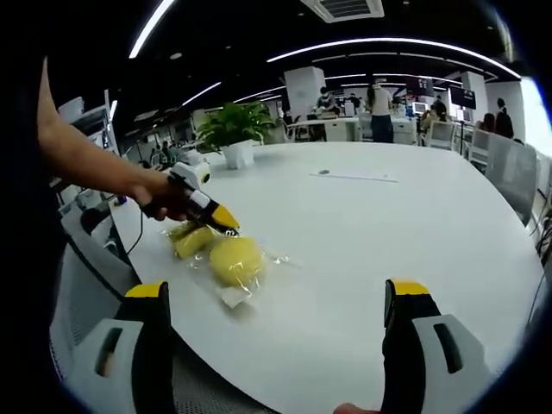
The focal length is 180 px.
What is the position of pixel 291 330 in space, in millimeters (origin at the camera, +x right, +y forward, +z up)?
(17, 176, -150)

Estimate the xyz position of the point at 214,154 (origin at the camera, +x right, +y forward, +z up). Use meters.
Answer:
(-0.565, 1.524, 0.437)

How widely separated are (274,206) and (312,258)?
0.684ft

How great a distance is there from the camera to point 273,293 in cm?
23.1

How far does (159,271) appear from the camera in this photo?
0.299m

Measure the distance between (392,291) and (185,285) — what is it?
0.302m

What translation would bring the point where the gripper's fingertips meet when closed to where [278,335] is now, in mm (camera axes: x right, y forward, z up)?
(-10, 45, -99)

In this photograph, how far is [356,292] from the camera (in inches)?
7.98

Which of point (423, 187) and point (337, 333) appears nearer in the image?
point (337, 333)

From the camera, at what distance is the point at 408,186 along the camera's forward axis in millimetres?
413

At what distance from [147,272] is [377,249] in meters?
0.450

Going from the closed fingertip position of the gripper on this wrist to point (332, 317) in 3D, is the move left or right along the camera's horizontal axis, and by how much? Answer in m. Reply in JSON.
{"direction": "right", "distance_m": 0.055}

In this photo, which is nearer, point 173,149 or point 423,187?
point 423,187

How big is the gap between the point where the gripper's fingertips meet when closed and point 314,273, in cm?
13.8

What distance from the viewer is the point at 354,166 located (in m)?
0.623

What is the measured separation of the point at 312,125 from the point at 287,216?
11.473ft

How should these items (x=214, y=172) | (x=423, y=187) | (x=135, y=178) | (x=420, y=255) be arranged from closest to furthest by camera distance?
(x=420, y=255)
(x=135, y=178)
(x=423, y=187)
(x=214, y=172)

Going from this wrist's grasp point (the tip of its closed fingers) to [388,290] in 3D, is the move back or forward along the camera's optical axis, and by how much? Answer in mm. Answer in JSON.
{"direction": "back", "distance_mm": 41}

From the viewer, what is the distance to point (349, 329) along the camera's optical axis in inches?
6.29

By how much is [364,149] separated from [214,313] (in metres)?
0.911

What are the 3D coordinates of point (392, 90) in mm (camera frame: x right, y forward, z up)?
(4043, 4492, 3942)

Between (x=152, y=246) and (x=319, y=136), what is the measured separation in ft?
12.383

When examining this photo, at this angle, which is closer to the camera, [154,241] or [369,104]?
[154,241]

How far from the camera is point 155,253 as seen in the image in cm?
35.6

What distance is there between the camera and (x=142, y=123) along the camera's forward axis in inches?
179.74

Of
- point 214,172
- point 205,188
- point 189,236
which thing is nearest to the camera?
point 189,236

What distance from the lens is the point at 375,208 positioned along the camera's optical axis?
0.364 metres
